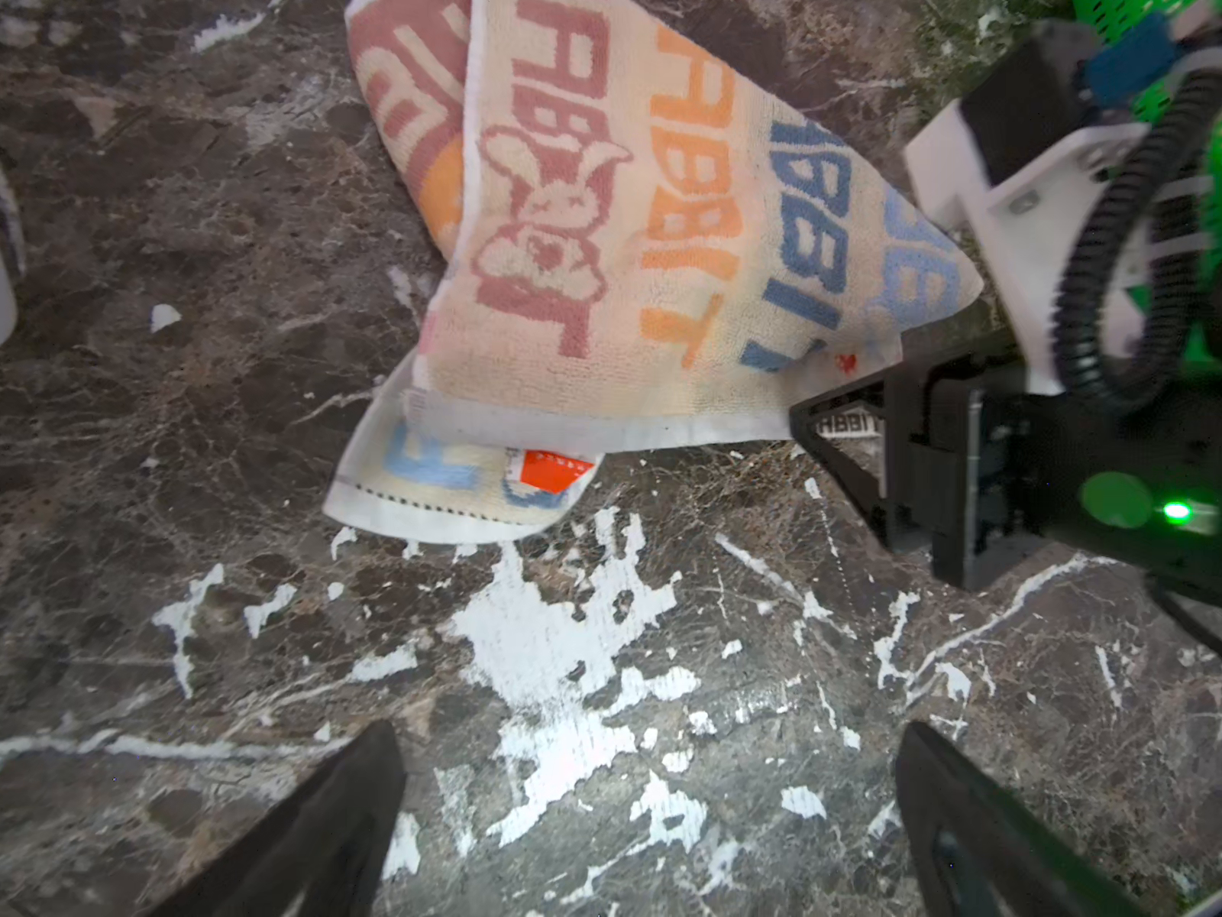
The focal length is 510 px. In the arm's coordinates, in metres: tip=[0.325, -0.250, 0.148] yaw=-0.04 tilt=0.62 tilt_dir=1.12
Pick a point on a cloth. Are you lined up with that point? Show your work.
Cloth: at (690, 262)
Spot straight below the gripper: (550, 612)
Error right in the image ≈ 0.049 m
Error up in the image ≈ 0.135 m
Image right, in the arm's axes = (cos(yaw), sin(yaw)) = (cos(-0.04), sin(-0.04)) = (0.999, -0.040)
Image up, in the arm's axes = (-sin(yaw), cos(yaw)) = (0.040, 0.999)
Move = error right × image right + error up × image up = 0.049 × (0.999, -0.040) + 0.135 × (0.040, 0.999) = (0.054, 0.133) m
Target = tip + move = (0.325, -0.250) + (0.054, 0.133) = (0.379, -0.117) m
Distance to move = √(0.054² + 0.133²) = 0.144 m
Lined up (within 0.02 m)? 0.144 ≥ 0.02, so no
